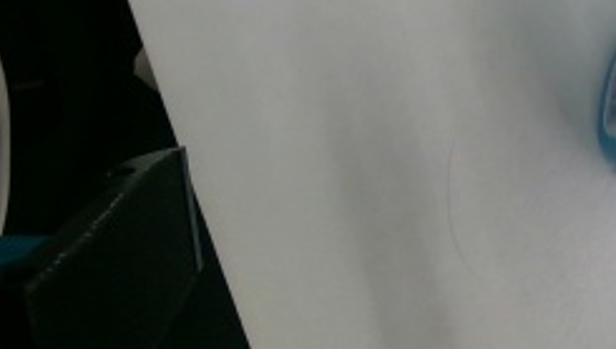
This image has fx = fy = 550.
Question: Camera distance of the surface at (524,184)? Use centimeters. Just the number.
Answer: 22.1

Question: Depth to the surface at (572,332), please. Use centimeters. Just the number.
Answer: 21.8

Question: does the surface at (398,224) sit further than 16 cm away from the lens
(Y/N)
Answer: Y

Question: Distance of the surface at (398,224) relative to the surface at (572,332)? Use centimeters. Just the number.
Answer: 8.5

Question: How much distance lies between the surface at (524,184) and the surface at (330,187), point to point? Use centimeters. Just the number.
Answer: 8.2

Question: Find the distance between the surface at (323,300) and the camera. Use centimeters. Just the number.
Answer: 23.2

Question: Find out if the surface at (539,244) is farther than 9.9 cm from the camera
(Y/N)
Answer: Y

